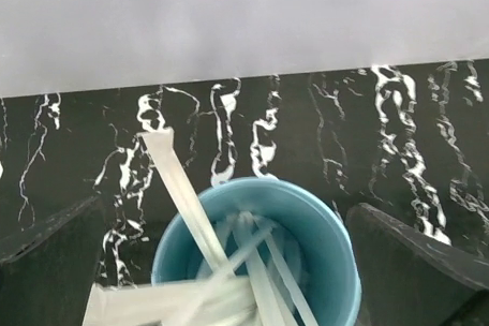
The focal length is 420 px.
How should I move, left or right, to get my gripper in line with the light-blue cup? Use a full sentence.
With the gripper as reference, the light-blue cup sits to the right.

Tell me whether the jaws would still fall short of the light-blue cup once pushed 4.6cm along their axis. (yes/no)
no

